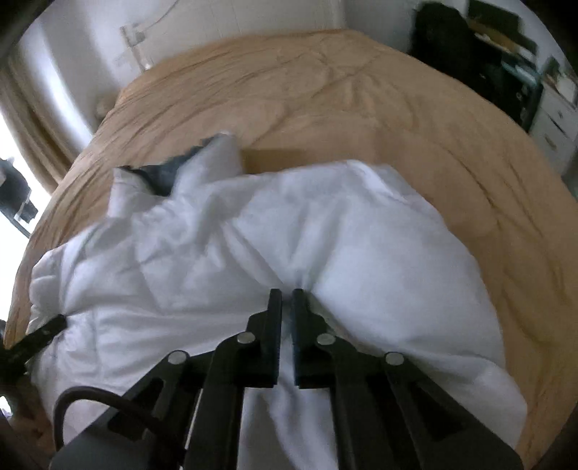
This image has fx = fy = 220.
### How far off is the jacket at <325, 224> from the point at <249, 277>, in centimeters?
5.5 cm

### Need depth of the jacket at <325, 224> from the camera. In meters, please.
0.133 m

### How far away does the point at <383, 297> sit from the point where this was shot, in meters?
0.102 m

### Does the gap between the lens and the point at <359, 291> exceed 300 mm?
No

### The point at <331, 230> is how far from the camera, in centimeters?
13.0 cm

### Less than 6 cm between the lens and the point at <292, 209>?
No

